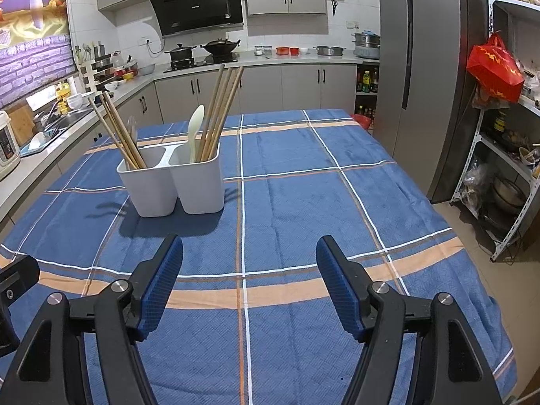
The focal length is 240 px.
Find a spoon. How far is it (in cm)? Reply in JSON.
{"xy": [195, 123], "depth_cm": 35.1}
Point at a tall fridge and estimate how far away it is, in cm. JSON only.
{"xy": [439, 127], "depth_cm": 109.3}
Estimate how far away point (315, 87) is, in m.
2.143
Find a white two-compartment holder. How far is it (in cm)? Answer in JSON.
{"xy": [169, 176], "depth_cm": 31.7}
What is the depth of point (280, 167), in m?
0.450
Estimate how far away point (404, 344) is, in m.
0.159
